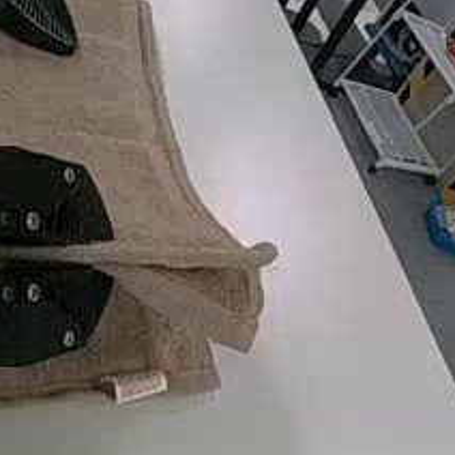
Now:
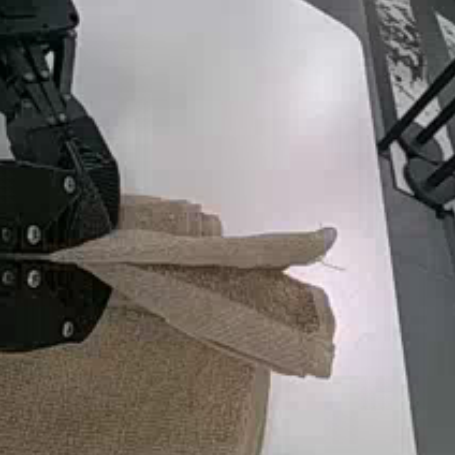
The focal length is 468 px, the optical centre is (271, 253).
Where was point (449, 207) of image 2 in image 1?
[338, 83]
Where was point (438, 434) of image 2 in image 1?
hidden
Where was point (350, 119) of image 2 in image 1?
out of view
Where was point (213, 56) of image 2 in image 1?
out of view
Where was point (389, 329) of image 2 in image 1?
[327, 126]
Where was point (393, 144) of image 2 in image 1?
hidden
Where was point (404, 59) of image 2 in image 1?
out of view
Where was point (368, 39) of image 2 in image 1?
out of view
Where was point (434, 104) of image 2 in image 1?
out of view
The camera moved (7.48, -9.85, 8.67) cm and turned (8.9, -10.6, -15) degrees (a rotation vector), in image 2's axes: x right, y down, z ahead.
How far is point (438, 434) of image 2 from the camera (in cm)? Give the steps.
Same point in image 1: hidden, so can't triangulate
Depth ≈ 147.7 cm
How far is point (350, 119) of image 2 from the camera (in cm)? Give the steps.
Same point in image 1: out of view, so can't triangulate
Depth ≈ 59.9 cm
